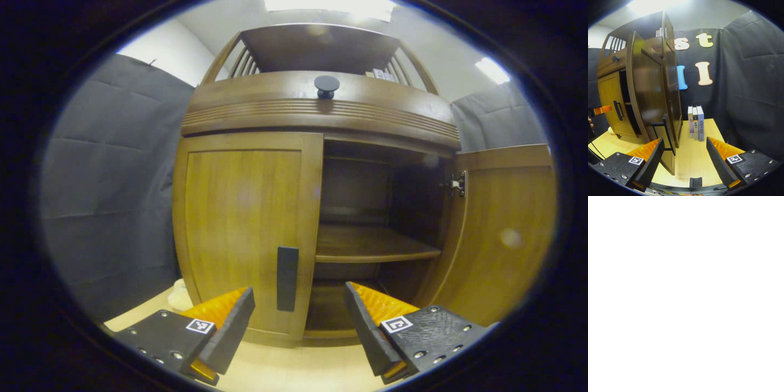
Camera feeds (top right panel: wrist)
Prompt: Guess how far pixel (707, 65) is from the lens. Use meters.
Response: The depth is 0.894 meters.

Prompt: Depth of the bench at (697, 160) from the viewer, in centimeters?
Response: Looks like 36.0 centimeters.

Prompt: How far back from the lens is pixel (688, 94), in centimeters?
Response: I'd say 93.2 centimeters.

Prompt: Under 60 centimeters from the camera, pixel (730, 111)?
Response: no

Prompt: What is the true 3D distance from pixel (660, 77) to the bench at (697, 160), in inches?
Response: approx 20.0 inches

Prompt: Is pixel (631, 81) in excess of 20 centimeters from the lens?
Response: no

